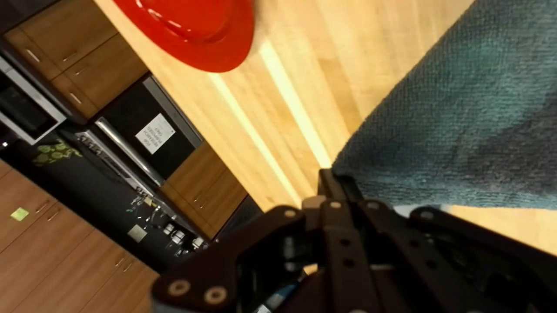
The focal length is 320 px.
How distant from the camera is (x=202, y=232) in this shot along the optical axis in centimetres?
332.1

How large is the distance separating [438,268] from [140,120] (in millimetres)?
2927

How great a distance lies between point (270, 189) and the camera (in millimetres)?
712

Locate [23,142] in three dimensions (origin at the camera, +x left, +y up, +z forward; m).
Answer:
(2.164, 0.124, 2.706)

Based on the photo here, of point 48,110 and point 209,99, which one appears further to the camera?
point 48,110

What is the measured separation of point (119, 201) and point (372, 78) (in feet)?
11.38

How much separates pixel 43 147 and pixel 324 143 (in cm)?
322.0

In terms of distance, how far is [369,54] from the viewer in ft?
0.97

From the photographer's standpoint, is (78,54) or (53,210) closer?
(78,54)

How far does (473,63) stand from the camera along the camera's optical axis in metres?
0.14

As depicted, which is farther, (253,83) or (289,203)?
(289,203)

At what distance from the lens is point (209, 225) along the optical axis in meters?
3.37

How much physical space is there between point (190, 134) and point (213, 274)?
121.84 inches

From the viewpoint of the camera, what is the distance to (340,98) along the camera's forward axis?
36.0cm

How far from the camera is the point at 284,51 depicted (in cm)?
35.7

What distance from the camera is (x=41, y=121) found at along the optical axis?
249.8cm

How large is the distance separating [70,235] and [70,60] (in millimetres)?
1514

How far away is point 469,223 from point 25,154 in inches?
136.24

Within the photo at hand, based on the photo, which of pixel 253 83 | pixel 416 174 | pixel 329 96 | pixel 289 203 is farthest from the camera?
pixel 289 203

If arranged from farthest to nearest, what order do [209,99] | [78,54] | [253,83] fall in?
[78,54] > [209,99] > [253,83]

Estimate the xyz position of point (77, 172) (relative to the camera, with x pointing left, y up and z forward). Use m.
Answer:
(1.910, -0.146, 3.028)

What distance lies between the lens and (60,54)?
7.628ft

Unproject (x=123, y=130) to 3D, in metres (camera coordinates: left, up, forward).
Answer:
(1.282, 0.218, 2.630)
